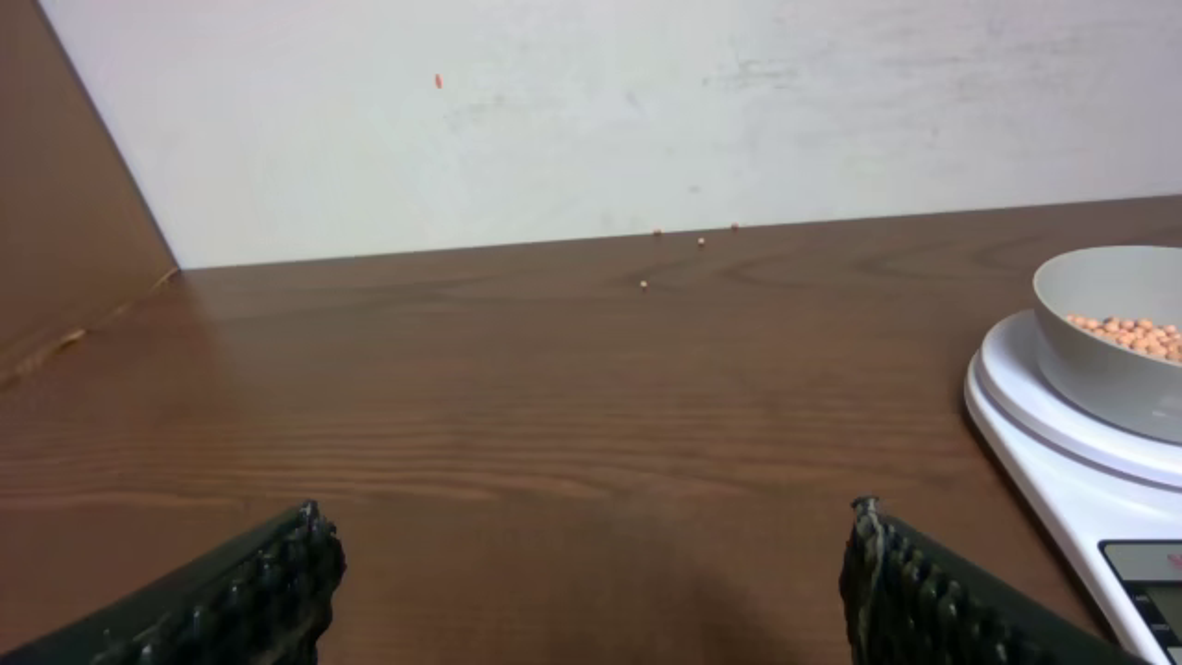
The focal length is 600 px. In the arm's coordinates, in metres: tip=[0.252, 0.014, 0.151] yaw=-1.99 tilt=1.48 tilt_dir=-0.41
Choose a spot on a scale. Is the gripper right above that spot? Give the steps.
Scale: pixel (1097, 473)
Going straight down, the gripper lands: below the image
Gap right in the image ≈ 0.208 m
Gap up in the image ≈ 0.130 m
Image right, in the arm's axes = (cos(yaw), sin(yaw)) = (cos(-1.99), sin(-1.99)) = (-0.407, -0.913)
Image up, in the arm's axes = (-sin(yaw), cos(yaw)) = (0.913, -0.407)
Move = gap right × image right + gap up × image up = 0.208 × (-0.407, -0.913) + 0.130 × (0.913, -0.407) = (0.034, -0.243) m
Target = tip + move = (0.252, 0.014) + (0.034, -0.243) = (0.286, -0.229) m
Distance to move = √(0.034² + (-0.243)²) = 0.245 m
Lined up (within 0.02 m)? 0.245 ≥ 0.02, so no
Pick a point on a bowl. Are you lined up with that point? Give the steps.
Bowl: pixel (1101, 283)
Going straight down, the gripper lands: below the image
Gap right in the image ≈ 0.262 m
Gap up in the image ≈ 0.224 m
Image right, in the arm's axes = (cos(yaw), sin(yaw)) = (cos(-1.99), sin(-1.99)) = (-0.407, -0.913)
Image up, in the arm's axes = (-sin(yaw), cos(yaw)) = (0.913, -0.407)
Move = gap right × image right + gap up × image up = 0.262 × (-0.407, -0.913) + 0.224 × (0.913, -0.407) = (0.098, -0.330) m
Target = tip + move = (0.252, 0.014) + (0.098, -0.330) = (0.350, -0.316) m
Distance to move = √(0.098² + (-0.330)²) = 0.344 m
Lined up (within 0.02 m)? 0.344 ≥ 0.02, so no
